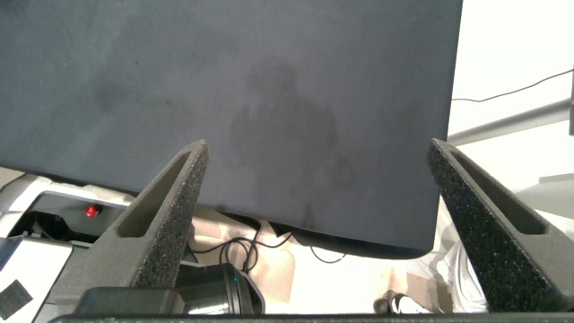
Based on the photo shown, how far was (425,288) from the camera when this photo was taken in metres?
1.192

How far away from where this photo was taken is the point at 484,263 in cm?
8.6

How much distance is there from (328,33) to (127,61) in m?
0.247

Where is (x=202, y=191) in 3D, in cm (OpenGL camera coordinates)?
(-10.1, -3.4, -33.0)

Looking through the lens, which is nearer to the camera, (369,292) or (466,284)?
(466,284)

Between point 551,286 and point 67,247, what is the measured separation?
1.351 feet

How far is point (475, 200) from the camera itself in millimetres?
90

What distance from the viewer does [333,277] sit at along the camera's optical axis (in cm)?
112.7

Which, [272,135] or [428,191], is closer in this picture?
[272,135]

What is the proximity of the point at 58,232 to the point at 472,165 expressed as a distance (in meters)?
0.964

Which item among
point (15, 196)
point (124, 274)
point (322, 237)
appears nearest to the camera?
point (124, 274)

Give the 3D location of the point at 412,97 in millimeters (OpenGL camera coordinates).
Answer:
(163, 87, -392)

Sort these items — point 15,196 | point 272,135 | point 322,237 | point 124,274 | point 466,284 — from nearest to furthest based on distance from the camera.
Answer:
point 124,274
point 272,135
point 322,237
point 15,196
point 466,284

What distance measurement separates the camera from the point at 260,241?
1.091m

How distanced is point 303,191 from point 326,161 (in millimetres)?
47

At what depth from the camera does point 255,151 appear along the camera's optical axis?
1.135ft

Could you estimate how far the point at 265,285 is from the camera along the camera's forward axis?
1.067 m

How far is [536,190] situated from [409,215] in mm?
556

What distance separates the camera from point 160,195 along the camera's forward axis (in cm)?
9.4

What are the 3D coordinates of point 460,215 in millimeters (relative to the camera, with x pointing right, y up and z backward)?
(58, -19, -100)

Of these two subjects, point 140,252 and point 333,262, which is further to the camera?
point 333,262

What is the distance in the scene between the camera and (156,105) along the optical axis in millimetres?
331

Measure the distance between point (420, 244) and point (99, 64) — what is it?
0.441 meters
